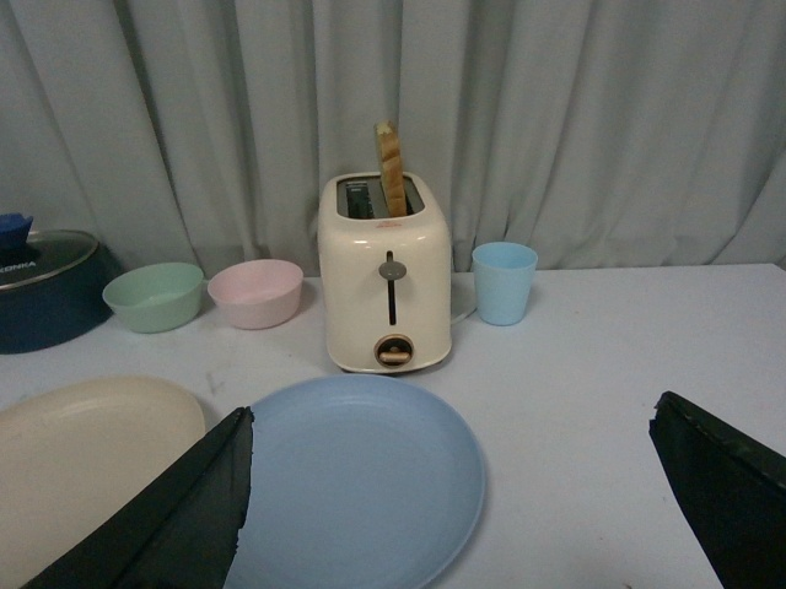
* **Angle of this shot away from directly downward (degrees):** 61
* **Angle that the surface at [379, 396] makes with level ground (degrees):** 44
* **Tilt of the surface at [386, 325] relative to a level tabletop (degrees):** 89
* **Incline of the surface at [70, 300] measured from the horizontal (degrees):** 87
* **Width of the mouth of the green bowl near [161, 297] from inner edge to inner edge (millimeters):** 112
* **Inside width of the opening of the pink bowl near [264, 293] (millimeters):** 110
